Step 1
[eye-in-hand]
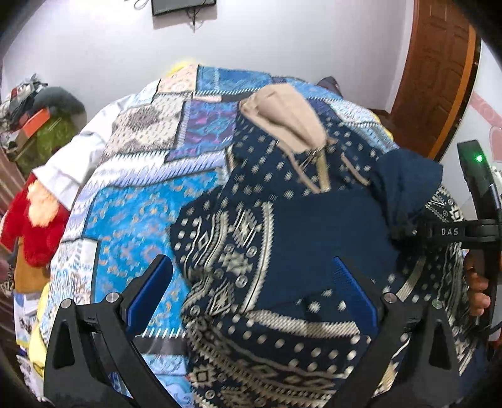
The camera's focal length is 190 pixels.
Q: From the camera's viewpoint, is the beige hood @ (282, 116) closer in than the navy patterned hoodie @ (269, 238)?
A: no
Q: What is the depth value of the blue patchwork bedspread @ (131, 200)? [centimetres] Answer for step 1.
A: About 30.3 cm from the camera.
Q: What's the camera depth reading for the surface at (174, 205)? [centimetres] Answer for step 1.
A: That's 31.0 cm.
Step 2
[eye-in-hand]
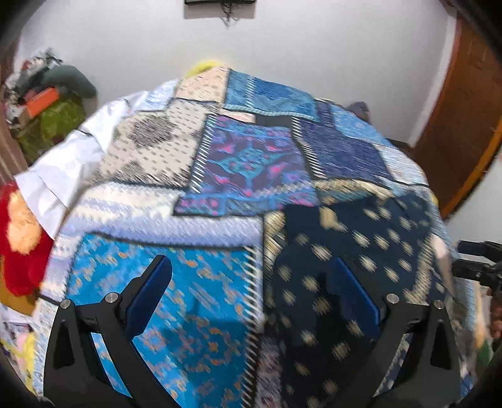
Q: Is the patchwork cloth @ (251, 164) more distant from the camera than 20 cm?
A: yes
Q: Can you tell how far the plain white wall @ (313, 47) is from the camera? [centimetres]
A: 93.2 cm from the camera.
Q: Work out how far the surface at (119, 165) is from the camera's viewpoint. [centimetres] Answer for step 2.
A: Depth: 30.2 cm.
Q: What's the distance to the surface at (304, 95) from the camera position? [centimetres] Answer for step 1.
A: 53.4 cm, roughly.
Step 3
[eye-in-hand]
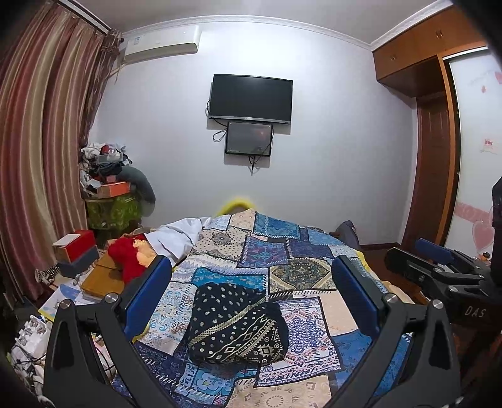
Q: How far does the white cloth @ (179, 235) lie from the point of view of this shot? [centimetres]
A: Estimated at 88.4 cm.
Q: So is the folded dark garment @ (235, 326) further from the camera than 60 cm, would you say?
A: no
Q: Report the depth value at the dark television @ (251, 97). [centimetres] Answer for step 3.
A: Somewhere near 157.9 cm.
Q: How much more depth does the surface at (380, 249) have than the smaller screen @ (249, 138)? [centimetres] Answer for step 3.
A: The surface at (380, 249) is farther by 40.5 cm.
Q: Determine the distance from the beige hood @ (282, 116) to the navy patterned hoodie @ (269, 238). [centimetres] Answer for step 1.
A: I get 22.3 cm.
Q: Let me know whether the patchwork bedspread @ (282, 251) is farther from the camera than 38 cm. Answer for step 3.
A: yes
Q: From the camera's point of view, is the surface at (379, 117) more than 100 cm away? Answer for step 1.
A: yes
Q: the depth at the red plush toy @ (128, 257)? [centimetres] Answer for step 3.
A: About 59.1 cm.
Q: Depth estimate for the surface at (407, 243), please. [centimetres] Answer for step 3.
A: 186.2 cm, roughly.
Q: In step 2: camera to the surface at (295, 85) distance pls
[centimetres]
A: 116.7 cm, roughly.
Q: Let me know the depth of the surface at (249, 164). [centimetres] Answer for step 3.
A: 178.2 cm or so.
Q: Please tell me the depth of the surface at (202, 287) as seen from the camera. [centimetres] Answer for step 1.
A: 22.2 cm.
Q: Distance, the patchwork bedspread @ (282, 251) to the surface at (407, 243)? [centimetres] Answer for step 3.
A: Just about 218.6 cm.
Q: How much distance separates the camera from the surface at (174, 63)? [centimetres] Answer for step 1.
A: About 100.8 cm from the camera.
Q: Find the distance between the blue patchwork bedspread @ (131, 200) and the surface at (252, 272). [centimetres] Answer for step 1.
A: Best guess: 24.9 cm.
